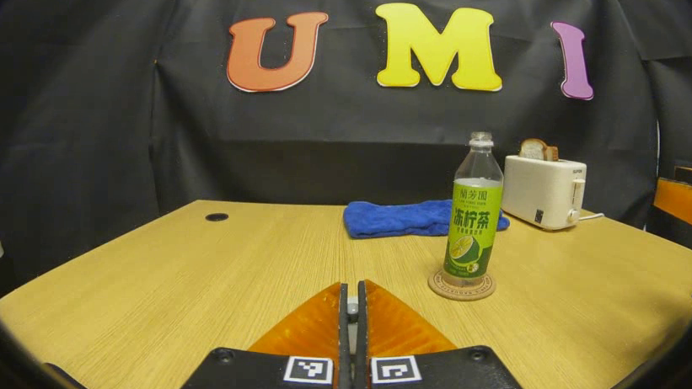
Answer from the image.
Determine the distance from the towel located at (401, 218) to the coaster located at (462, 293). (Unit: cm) about 25.2 centimetres
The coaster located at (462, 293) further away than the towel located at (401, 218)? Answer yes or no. no
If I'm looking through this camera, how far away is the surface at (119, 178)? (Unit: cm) about 59.0 centimetres
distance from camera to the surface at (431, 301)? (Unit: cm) about 27.3 centimetres
